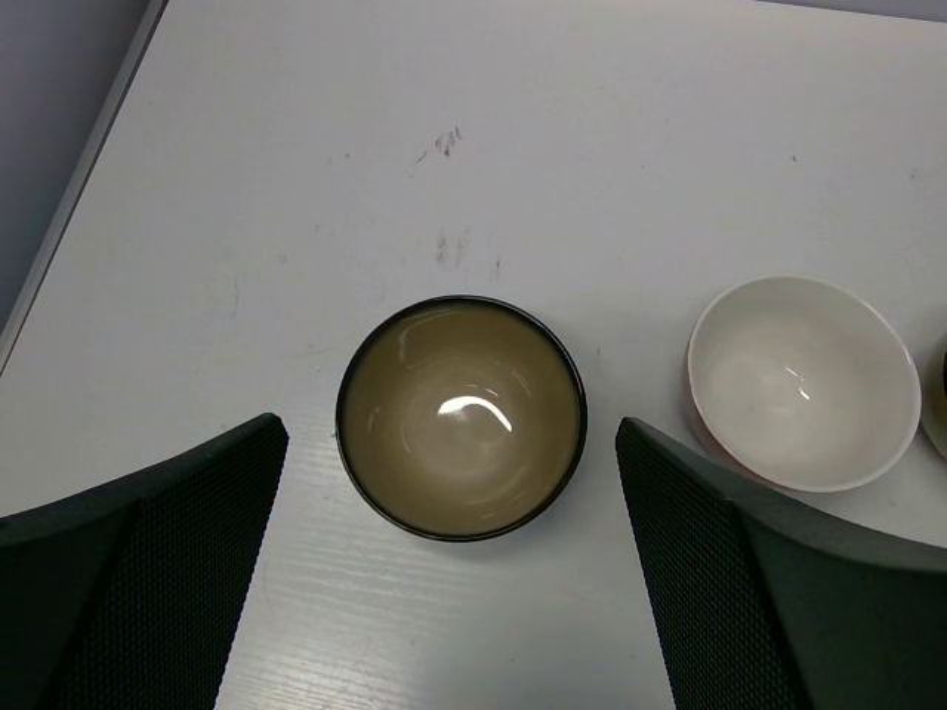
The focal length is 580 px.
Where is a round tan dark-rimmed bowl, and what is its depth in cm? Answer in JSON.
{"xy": [462, 414], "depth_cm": 33.4}
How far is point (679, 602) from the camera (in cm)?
10.4
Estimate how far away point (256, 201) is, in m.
0.402
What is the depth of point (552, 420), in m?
0.305
